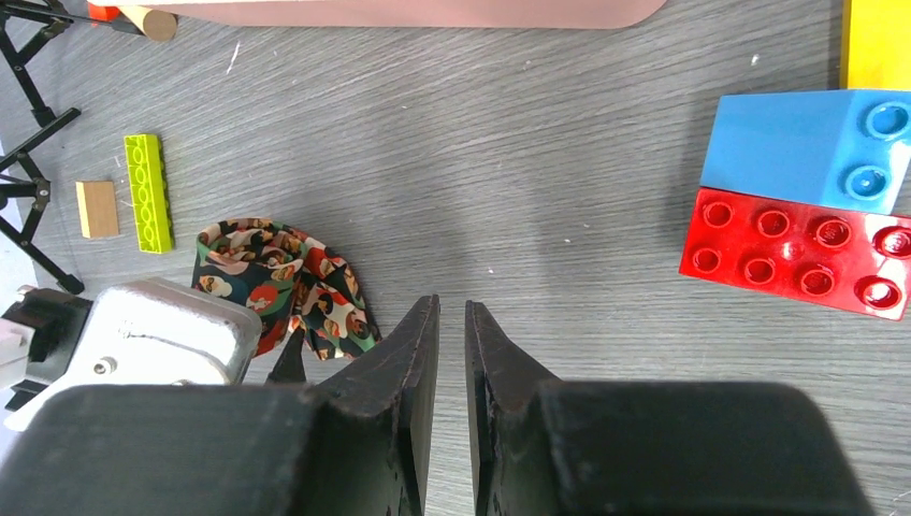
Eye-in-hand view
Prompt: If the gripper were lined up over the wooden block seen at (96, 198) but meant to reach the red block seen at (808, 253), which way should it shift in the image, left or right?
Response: right

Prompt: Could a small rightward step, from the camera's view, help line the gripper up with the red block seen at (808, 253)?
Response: yes

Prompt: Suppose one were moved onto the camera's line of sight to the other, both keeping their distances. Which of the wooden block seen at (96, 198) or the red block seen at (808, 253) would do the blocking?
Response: the red block

